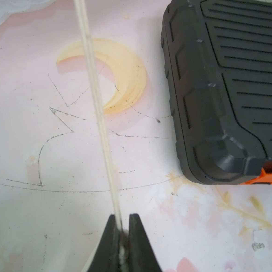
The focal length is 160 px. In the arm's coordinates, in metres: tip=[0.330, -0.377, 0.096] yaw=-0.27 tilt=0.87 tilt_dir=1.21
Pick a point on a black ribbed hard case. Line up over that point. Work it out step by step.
Black ribbed hard case: pixel (254, 96)
Spot straight below the gripper: (116, 214)
Error right in the picture ≈ 0.149 m
Error up in the picture ≈ 0.114 m
Picture right, in the arm's axes = (cos(yaw), sin(yaw)) = (cos(-0.27), sin(-0.27)) = (0.964, -0.267)
Picture up, in the arm's axes = (-sin(yaw), cos(yaw)) = (0.267, 0.964)
Move = error right × picture right + error up × picture up = 0.149 × (0.964, -0.267) + 0.114 × (0.267, 0.964) = (0.174, 0.070) m
Target = tip + move = (0.330, -0.377) + (0.174, 0.070) = (0.504, -0.307) m
Length of the move = √(0.174² + 0.070²) = 0.188 m
Lined up before the move (within 0.02 m)? 0.188 ≥ 0.02, so no
